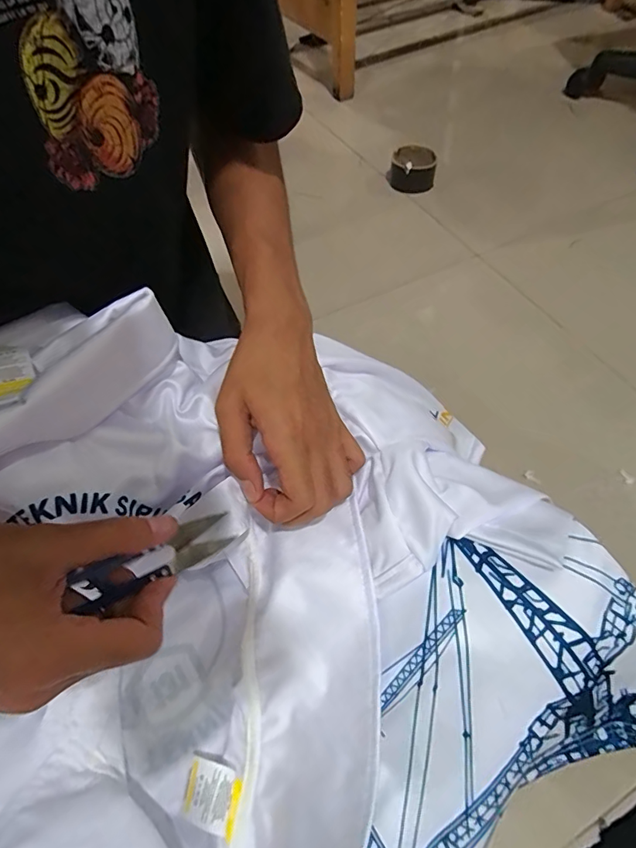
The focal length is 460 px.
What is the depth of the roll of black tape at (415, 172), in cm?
87.0
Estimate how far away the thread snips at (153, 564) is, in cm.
26.2
